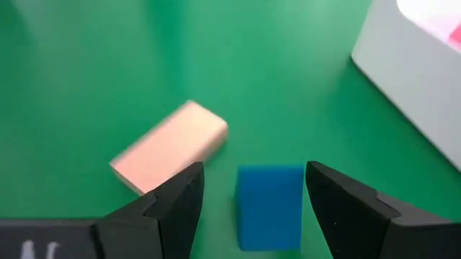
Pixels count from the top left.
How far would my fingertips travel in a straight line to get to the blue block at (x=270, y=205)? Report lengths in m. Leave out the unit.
0.019
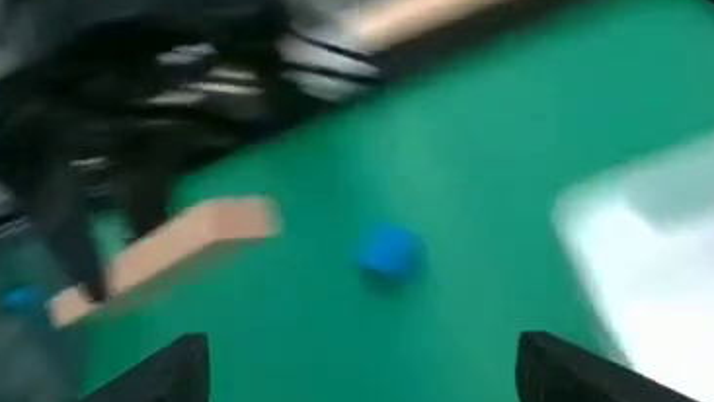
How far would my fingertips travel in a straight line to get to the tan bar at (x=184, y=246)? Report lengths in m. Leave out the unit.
0.163
